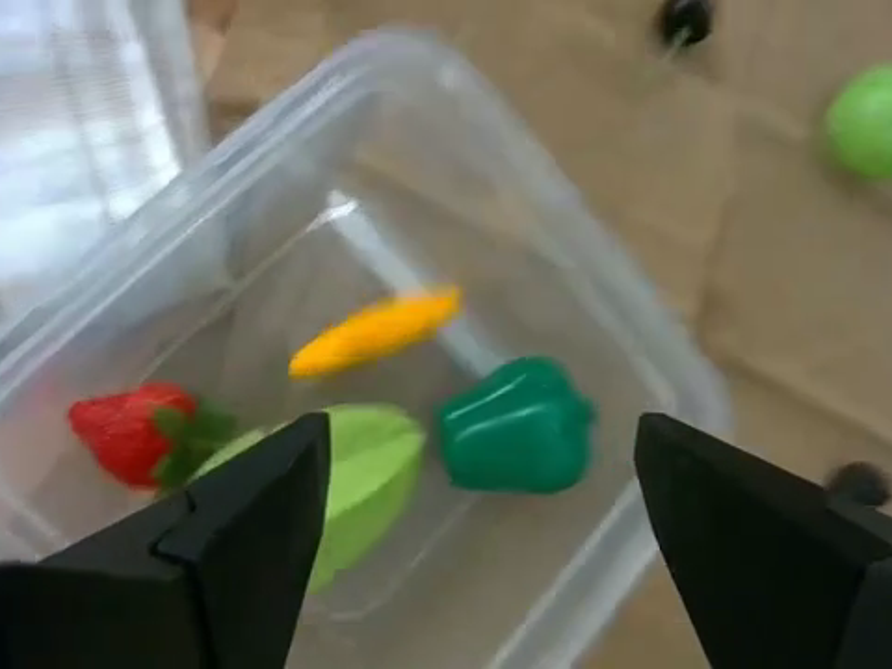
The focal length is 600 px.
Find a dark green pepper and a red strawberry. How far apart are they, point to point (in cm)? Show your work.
Dark green pepper: at (515, 428), depth: about 20.5 cm
Red strawberry: at (131, 426), depth: about 17.4 cm
Difference in the image plane: about 11.6 cm
Depth difference = 20.5 - 17.4 = 3.1 cm
Straight-line distance = sqrt(difference in the image plane^2 + depth difference^2) = sqrt(11.6^2 + 3.1^2) = 12.0 cm
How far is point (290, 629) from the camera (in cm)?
8.6
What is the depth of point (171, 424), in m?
0.177
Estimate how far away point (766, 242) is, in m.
0.287
